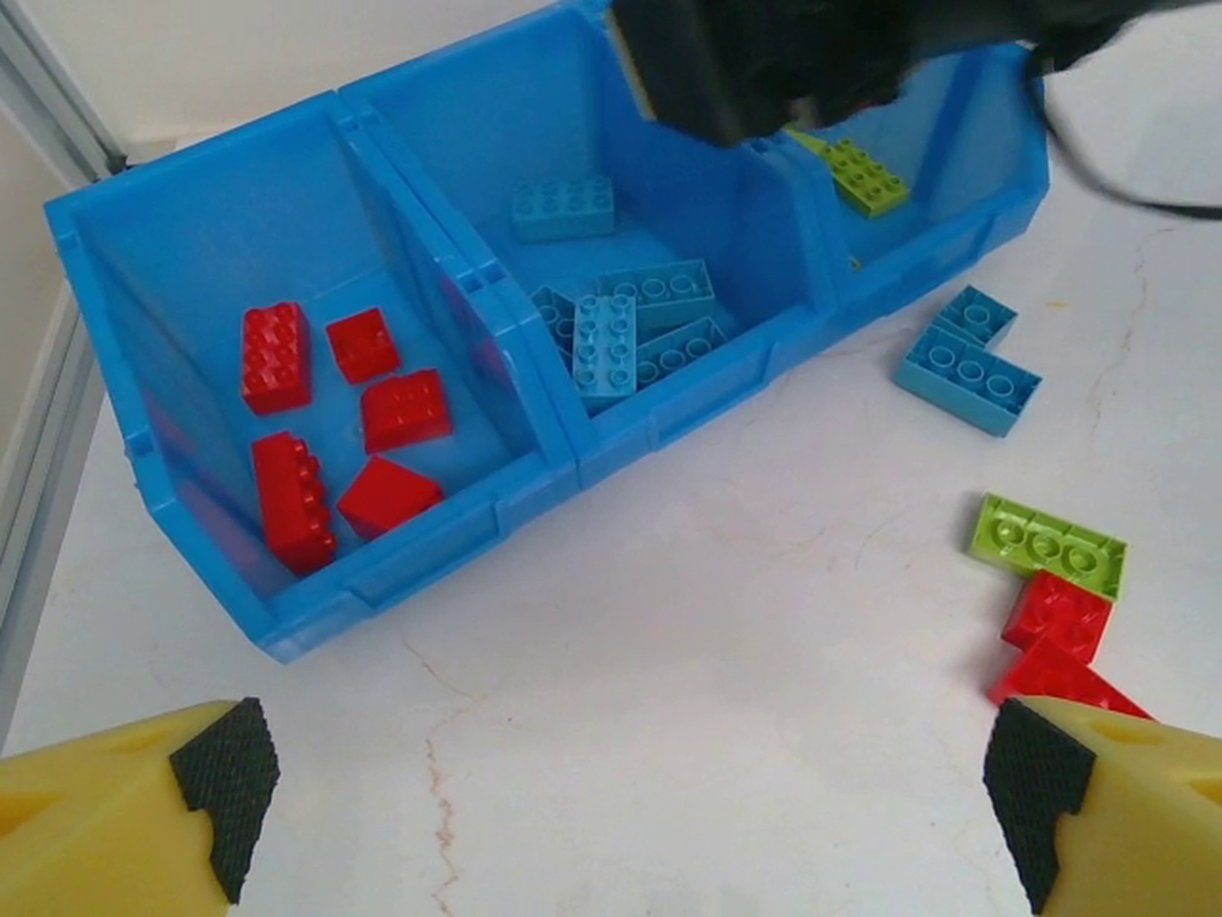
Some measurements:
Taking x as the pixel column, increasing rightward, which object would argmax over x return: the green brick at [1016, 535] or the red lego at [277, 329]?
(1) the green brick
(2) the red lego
1
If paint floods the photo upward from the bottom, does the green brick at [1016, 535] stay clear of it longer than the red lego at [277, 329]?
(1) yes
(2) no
2
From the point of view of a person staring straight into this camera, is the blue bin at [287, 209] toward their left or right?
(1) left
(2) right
2
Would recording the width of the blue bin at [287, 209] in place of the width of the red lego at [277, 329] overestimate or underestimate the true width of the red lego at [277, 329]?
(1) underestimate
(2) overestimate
2
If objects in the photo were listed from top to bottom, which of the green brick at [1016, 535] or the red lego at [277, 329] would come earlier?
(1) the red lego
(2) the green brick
1
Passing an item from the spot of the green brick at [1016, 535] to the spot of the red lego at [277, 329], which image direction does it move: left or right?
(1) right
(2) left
2
